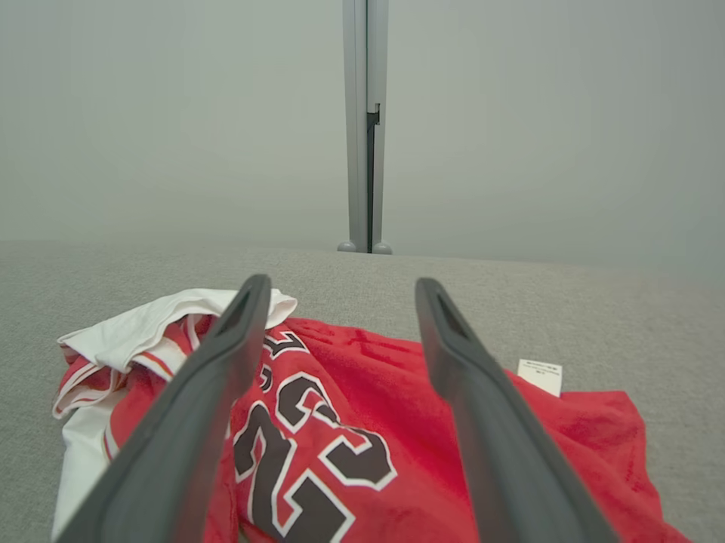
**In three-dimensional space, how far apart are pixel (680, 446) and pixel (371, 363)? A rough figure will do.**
about 18 cm

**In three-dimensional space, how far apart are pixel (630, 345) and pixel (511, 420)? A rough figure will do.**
about 29 cm

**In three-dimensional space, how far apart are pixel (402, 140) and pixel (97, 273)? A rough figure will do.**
about 49 cm

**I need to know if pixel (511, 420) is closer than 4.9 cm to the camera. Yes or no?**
no

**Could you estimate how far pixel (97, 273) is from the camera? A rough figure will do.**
about 40 cm

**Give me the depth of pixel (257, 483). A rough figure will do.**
about 16 cm

